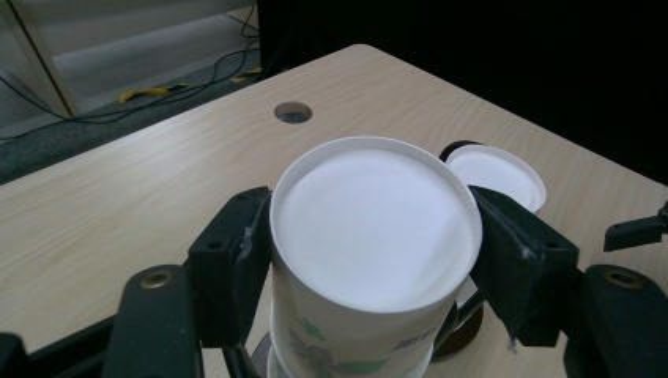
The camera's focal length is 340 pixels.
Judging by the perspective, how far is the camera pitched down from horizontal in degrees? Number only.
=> 46
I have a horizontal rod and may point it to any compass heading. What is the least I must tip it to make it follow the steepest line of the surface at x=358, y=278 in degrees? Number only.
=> 8
